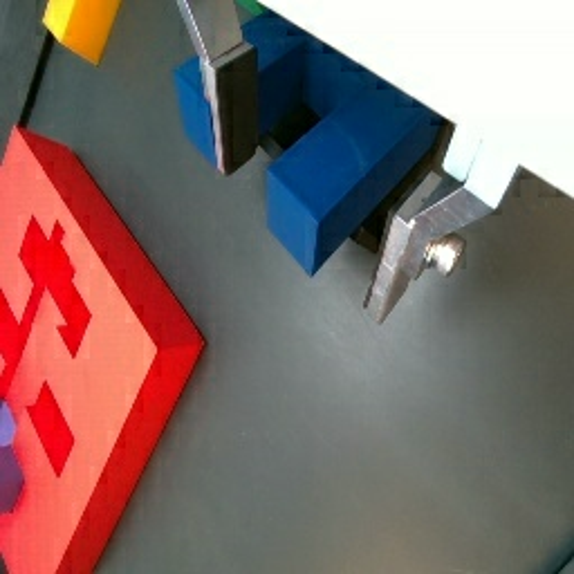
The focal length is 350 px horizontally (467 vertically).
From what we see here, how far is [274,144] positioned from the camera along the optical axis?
19.8 centimetres

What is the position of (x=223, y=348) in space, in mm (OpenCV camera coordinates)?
(-44, 34, 270)

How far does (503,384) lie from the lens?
187mm

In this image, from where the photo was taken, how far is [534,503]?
180 millimetres

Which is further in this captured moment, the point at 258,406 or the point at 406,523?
the point at 258,406

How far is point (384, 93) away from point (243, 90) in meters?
0.068

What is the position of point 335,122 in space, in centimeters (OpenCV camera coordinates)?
(2.5, -5.7, 16.0)

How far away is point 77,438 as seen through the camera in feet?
0.869

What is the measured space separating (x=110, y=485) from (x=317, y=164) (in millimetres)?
248

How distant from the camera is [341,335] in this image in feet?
0.749

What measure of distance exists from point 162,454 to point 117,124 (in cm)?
23.2

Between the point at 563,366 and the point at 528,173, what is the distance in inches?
3.03

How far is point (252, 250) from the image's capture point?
0.261 metres

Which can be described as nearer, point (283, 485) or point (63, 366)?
point (283, 485)

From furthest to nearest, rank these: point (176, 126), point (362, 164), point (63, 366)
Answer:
point (176, 126), point (63, 366), point (362, 164)

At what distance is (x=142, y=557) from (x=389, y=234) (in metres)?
0.310

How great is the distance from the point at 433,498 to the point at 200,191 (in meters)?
0.230

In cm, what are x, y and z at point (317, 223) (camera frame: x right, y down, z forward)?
(1.5, -2.0, 13.8)

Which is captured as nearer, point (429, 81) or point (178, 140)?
point (429, 81)

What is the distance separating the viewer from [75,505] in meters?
0.265

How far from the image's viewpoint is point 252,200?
0.261 metres

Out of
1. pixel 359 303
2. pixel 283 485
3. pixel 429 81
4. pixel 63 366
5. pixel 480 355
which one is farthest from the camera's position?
pixel 63 366

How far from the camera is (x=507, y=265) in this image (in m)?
0.188
